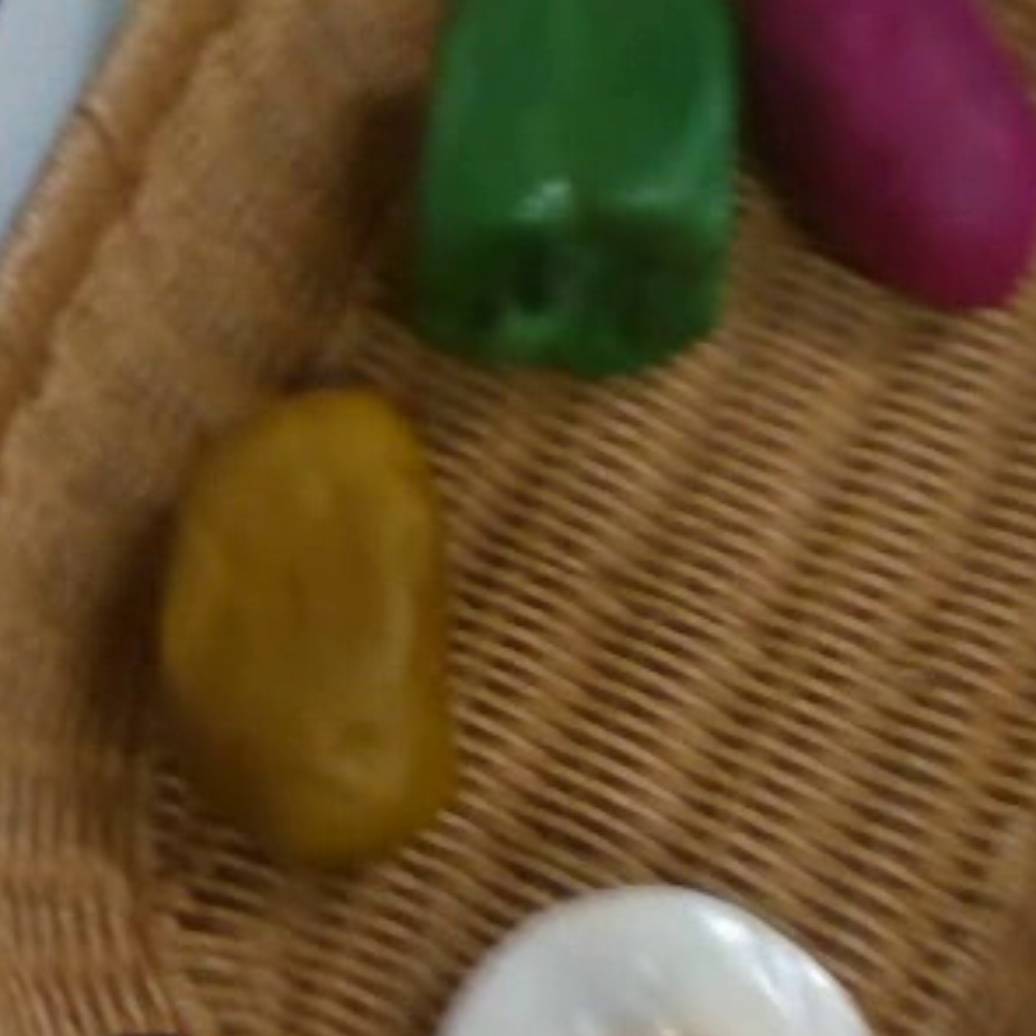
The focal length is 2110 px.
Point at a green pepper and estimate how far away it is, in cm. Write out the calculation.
Location: (575, 232)
Opposite edges: (429, 138), (733, 152)
Size in pixels = √((733 − 429)² + (152 − 138)²) = 304 px
Real size ≈ 5.7 cm
Distance = focal length × real size ÷ size in pixels = 2110 × 5.7 ÷ 304 = 39.6 cm
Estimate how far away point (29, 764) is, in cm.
42.4
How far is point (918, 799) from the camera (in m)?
0.414
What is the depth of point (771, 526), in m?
0.434
